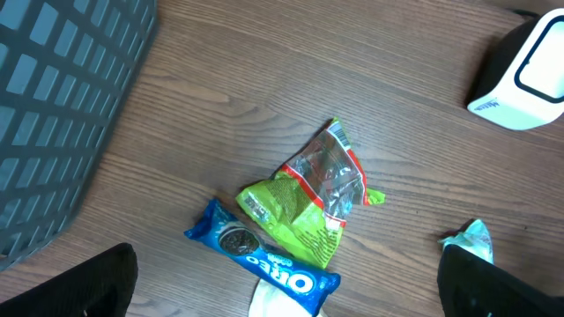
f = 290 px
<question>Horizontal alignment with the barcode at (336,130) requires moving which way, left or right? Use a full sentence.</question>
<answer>Relative to the gripper, the barcode at (336,130) is on the right.</answer>
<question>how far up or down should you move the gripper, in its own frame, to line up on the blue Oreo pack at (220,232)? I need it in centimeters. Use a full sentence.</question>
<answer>The gripper's vertical error to the blue Oreo pack at (220,232), expressed in its own frame, is 15.6 centimeters down.</answer>
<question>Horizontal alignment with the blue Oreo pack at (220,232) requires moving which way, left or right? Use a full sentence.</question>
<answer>Relative to the gripper, the blue Oreo pack at (220,232) is on the left.</answer>
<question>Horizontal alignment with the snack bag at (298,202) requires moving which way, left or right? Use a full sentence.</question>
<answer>Relative to the gripper, the snack bag at (298,202) is on the right.</answer>
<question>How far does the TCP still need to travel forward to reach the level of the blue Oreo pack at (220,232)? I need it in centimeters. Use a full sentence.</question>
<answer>Ignoring sideways offset, the blue Oreo pack at (220,232) is ahead of the fingertips along the tool axis by 19.7 centimeters.</answer>
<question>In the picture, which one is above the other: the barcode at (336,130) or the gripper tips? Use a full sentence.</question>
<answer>In the picture, the barcode at (336,130) is above the gripper tips.</answer>
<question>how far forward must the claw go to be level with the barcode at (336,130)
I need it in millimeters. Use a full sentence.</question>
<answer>The gripper's remaining advance to be level with the barcode at (336,130) is 263 millimeters.</answer>
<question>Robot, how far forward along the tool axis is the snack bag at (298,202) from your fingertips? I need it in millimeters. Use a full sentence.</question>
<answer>The forward offset of the snack bag at (298,202) from the gripper's fingertips along the gripper's axis is 217 millimeters.</answer>
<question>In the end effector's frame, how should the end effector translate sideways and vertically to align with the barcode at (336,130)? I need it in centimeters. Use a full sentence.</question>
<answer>Aligning the claw with the barcode at (336,130) in the end effector's frame takes 6.5 centimeters right and 5.2 centimeters down.</answer>
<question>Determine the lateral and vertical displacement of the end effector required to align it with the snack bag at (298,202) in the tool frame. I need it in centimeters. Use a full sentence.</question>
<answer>The in-plane displacement from the gripper axis to the snack bag at (298,202) amounts to 1.8 centimeters right and 12.7 centimeters down.</answer>
